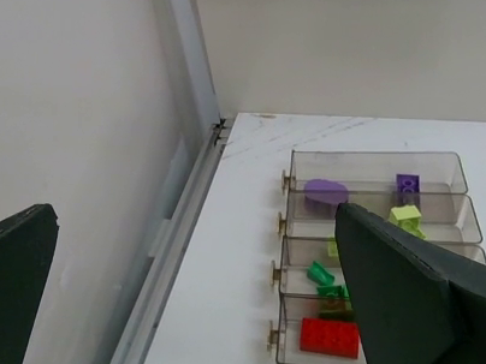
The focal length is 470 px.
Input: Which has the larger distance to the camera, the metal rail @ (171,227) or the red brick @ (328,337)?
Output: The metal rail is farther.
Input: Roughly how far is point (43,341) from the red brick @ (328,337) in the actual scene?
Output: Somewhere around 12.4 inches.
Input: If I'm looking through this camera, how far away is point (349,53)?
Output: 29.1 inches or so.
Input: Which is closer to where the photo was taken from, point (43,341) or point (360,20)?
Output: Looks like point (43,341).
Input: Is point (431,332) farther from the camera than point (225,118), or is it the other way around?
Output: Point (225,118) is the more distant one.
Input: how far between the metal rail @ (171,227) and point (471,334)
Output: They're about 27.1 inches apart.
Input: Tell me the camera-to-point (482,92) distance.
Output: Roughly 29.2 inches.
